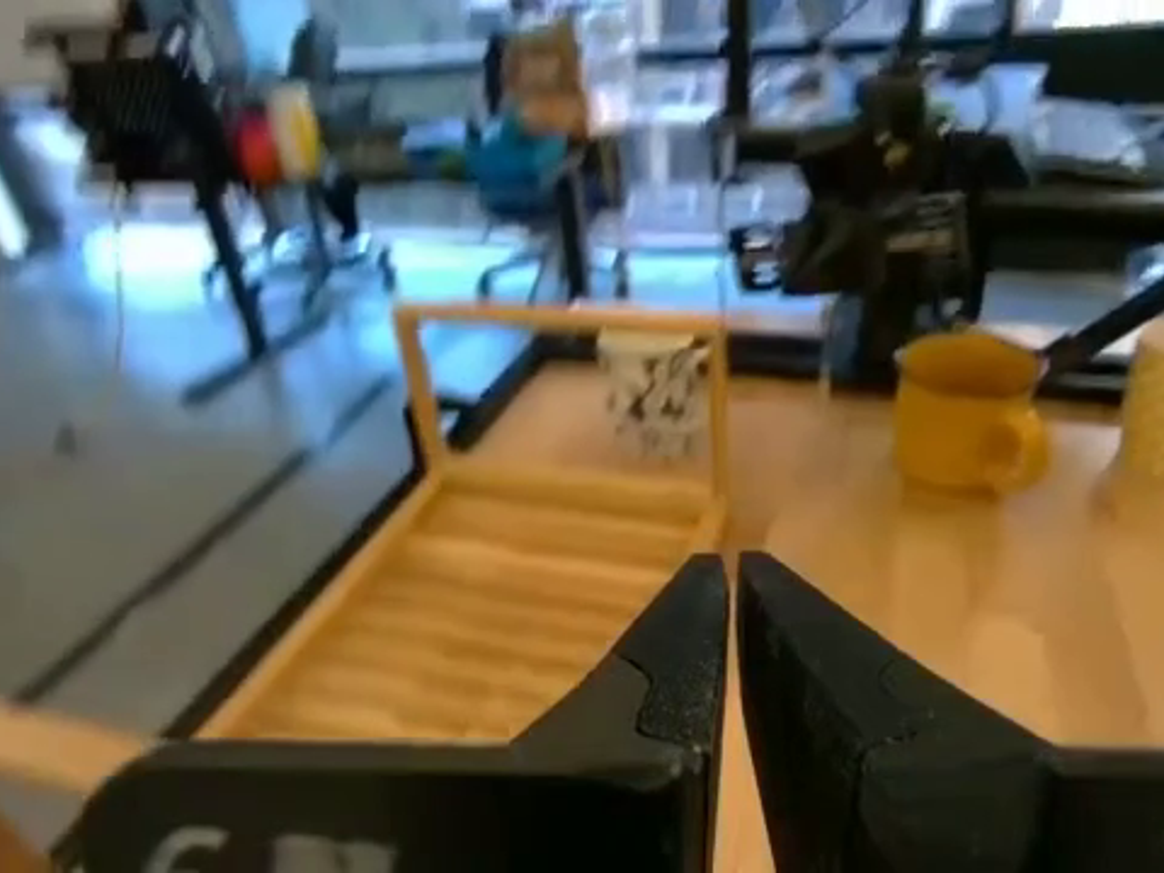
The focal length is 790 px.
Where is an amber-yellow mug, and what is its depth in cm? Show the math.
Location: (971, 437)
Edge pixels: (972, 333), (972, 488)
Size in the image = 488 − 333 = 155 px
True size ≈ 12.5 cm
Depth = focal length × true size / size in the image = 790 × 12.5 / 155 = 63.7 cm
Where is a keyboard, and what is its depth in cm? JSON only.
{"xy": [1094, 146], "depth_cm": 114.3}
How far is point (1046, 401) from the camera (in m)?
0.743
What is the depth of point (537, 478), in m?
0.649
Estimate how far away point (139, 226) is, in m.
3.998
